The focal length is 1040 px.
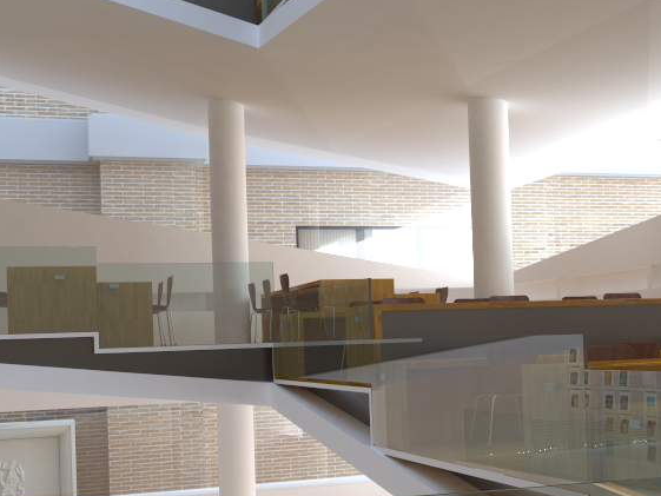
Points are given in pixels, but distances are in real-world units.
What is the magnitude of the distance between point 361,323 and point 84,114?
25.8 feet

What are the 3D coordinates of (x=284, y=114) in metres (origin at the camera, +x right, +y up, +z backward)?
(-0.55, 1.62, -13.05)

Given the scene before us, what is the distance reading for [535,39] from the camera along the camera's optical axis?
8886 millimetres

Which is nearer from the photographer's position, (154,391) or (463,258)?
(154,391)

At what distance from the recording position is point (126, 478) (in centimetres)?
1411

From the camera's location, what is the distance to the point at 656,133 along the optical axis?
11.2 m

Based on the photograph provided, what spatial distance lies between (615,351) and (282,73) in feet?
19.3

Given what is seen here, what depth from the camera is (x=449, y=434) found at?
20.7ft

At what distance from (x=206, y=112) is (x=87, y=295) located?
4685 millimetres

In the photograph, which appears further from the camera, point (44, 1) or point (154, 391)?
point (44, 1)

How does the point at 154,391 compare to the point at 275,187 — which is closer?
the point at 154,391

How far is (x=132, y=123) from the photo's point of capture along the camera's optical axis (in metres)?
14.6

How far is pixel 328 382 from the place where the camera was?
347 inches

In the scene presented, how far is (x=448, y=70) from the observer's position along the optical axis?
33.3 feet

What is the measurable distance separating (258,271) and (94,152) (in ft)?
17.2

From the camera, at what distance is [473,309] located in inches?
308

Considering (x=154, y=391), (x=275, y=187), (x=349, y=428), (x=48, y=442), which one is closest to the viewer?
(x=349, y=428)

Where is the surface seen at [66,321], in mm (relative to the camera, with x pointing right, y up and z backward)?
(-2340, -659, -9555)

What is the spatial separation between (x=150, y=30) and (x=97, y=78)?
2.80 meters

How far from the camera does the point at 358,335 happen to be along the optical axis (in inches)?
307

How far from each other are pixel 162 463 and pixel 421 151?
216 inches

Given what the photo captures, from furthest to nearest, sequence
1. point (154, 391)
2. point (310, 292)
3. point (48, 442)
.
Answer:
point (48, 442)
point (154, 391)
point (310, 292)

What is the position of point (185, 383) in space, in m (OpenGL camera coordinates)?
(-1.33, -1.26, -9.77)
